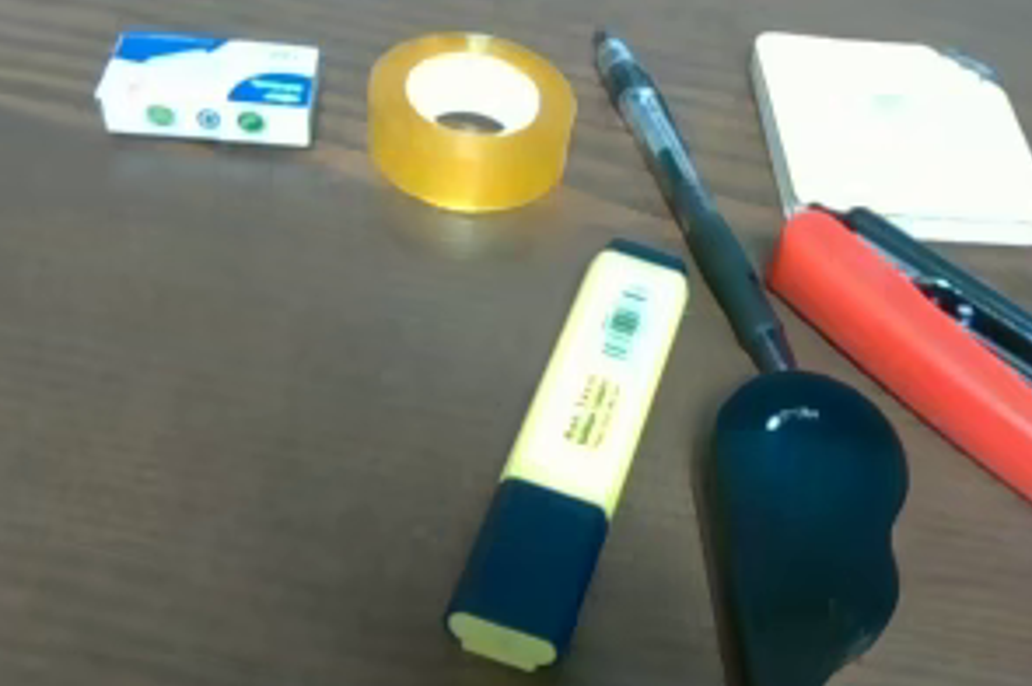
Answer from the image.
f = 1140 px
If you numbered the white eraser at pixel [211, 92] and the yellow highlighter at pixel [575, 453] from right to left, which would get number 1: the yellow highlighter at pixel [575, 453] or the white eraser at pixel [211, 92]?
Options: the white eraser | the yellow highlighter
the yellow highlighter
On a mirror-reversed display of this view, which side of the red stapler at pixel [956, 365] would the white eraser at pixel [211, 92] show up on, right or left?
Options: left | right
right
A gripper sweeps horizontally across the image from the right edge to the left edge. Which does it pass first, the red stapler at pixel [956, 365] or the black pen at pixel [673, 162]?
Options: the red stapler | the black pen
the red stapler
